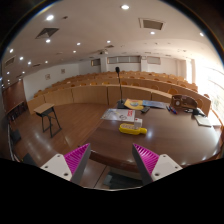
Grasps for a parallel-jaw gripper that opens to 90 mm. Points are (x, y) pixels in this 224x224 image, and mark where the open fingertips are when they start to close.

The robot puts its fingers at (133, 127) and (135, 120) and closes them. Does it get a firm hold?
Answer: Yes

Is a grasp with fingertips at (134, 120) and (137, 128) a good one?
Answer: Yes

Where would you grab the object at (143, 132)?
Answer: [[131, 122], [144, 125]]

